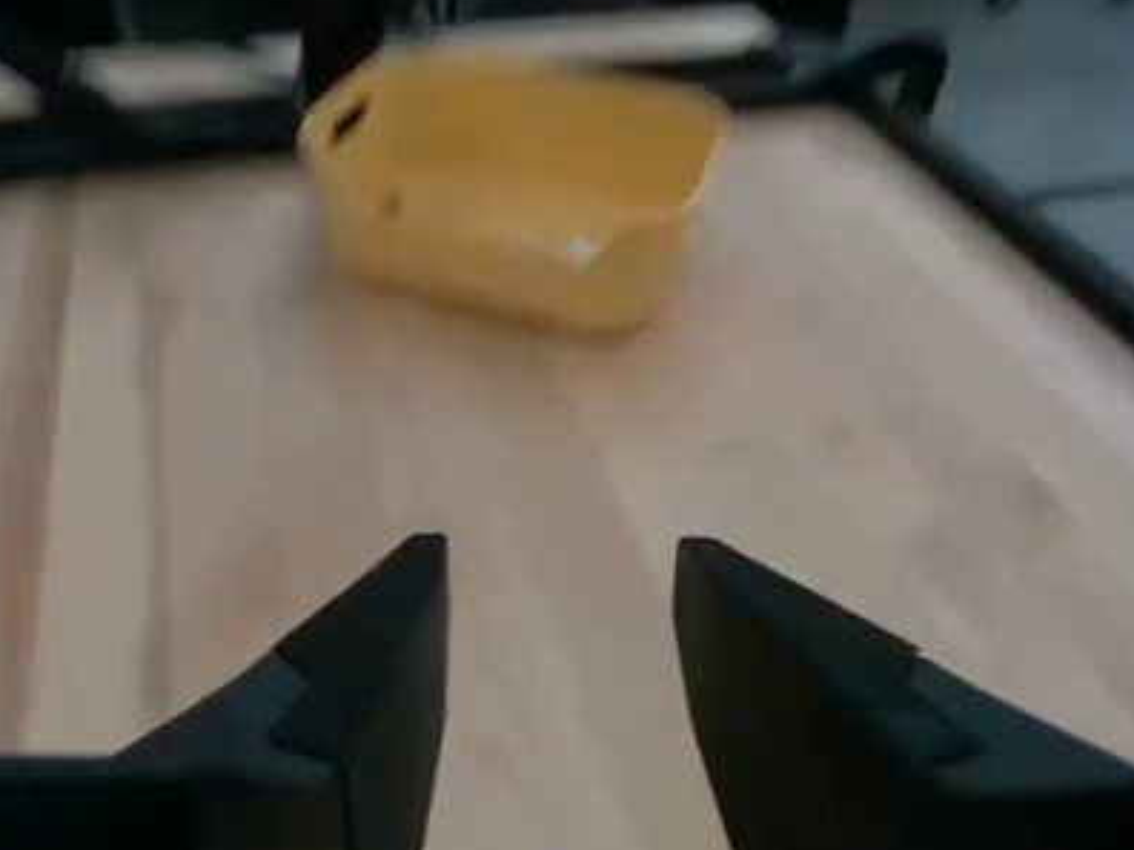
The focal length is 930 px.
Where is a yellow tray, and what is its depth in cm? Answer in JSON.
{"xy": [519, 173], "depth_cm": 54.3}
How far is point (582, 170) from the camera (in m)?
0.530
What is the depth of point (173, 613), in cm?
33.6
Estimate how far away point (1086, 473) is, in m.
0.405
